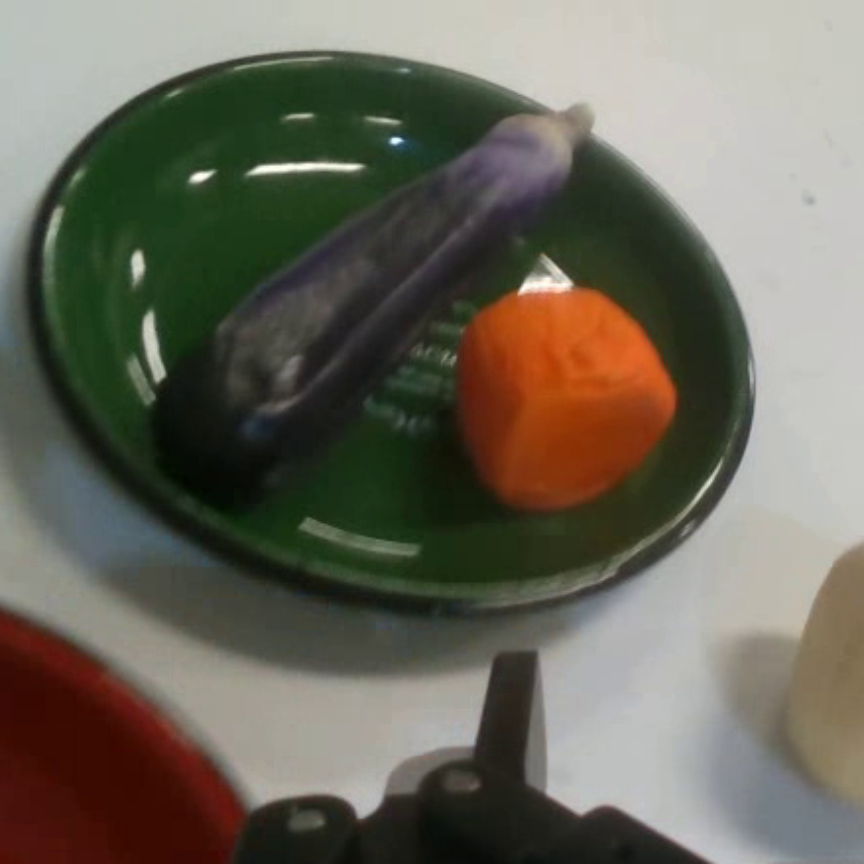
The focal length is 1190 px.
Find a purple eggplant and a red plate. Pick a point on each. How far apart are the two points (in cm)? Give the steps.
Purple eggplant: pixel (290, 365), depth ≈ 33.5 cm
Red plate: pixel (93, 821), depth ≈ 26.5 cm
Difference across the image ≈ 11.0 cm
Depth difference = 33.5 − 26.5 = 7.0 cm
Distance = √(difference across the image² + depth difference²) = √(11.0² + 7.0²) = 13.0 cm
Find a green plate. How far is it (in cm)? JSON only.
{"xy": [241, 158], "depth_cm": 40.9}
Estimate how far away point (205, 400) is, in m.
0.322
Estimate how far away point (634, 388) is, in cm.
34.9
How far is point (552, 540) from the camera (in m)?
0.368
